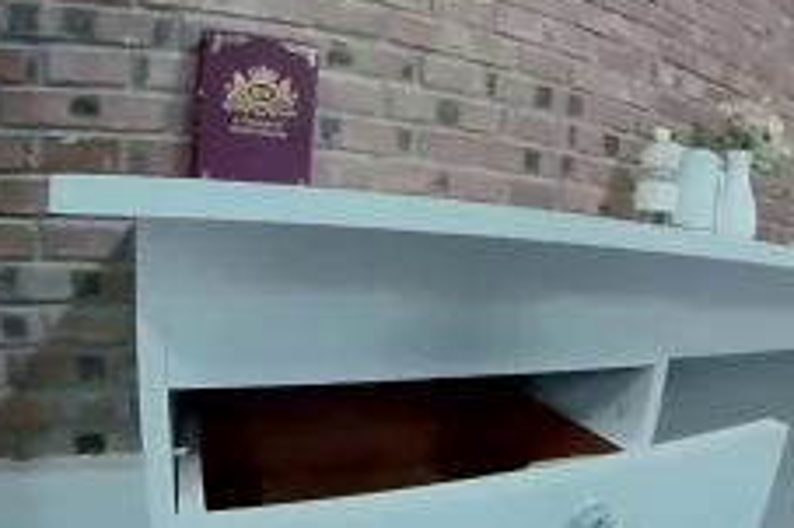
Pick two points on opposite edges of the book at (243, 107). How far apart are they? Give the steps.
True span ≈ 16.2 cm
Edges: (194, 104), (316, 112)
Apparent span = √((316 − 194)² + (112 − 104)²) = 122 px
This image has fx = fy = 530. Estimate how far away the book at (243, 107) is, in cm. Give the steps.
Depth = focal length × true span ÷ apparent span = 530 × 16.2 ÷ 122 = 70.4 cm
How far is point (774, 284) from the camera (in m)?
0.39
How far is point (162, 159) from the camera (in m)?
0.68
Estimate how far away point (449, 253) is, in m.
0.26
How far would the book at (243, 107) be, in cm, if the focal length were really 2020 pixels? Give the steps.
Depth = focal length × true span ÷ apparent span = 2020 × 16.2 ÷ 122 = 268.2 cm
